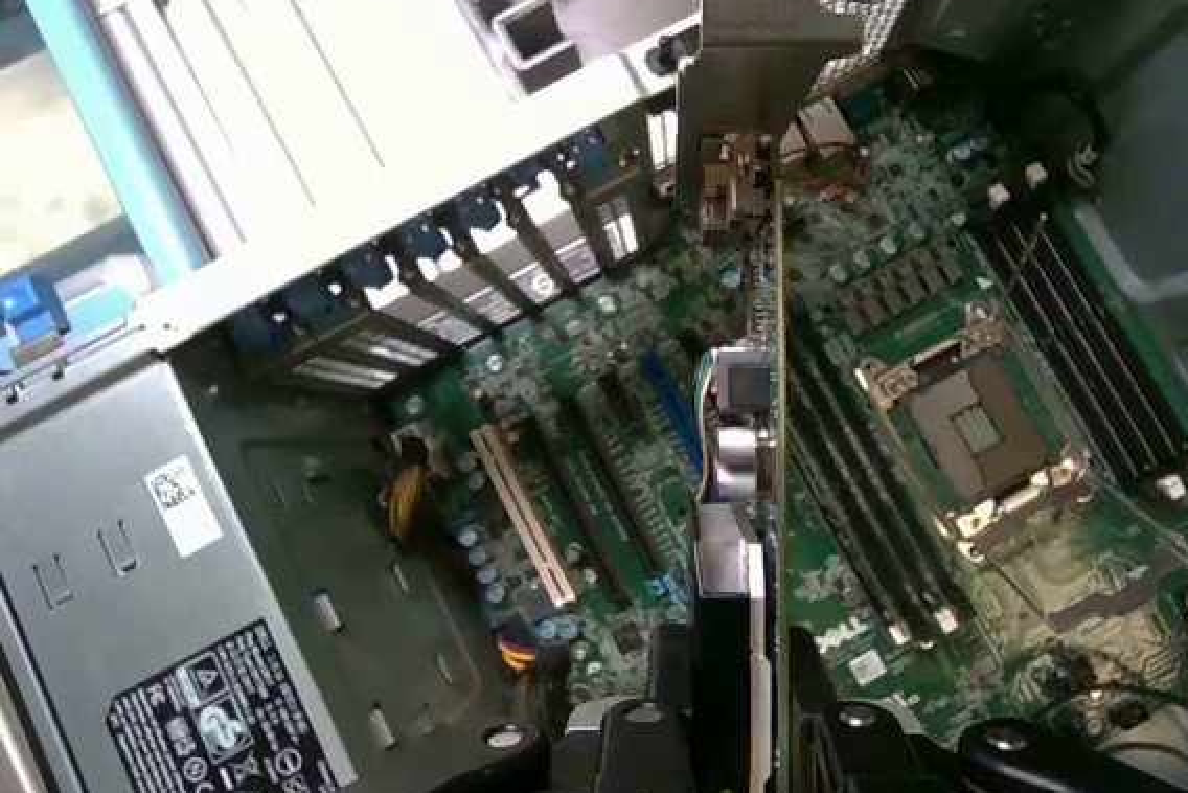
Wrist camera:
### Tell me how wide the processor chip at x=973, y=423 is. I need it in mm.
I'd say 47mm.

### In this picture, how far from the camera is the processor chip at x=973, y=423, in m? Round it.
I'd estimate 0.37m.

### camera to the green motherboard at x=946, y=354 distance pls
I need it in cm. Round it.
About 38cm.

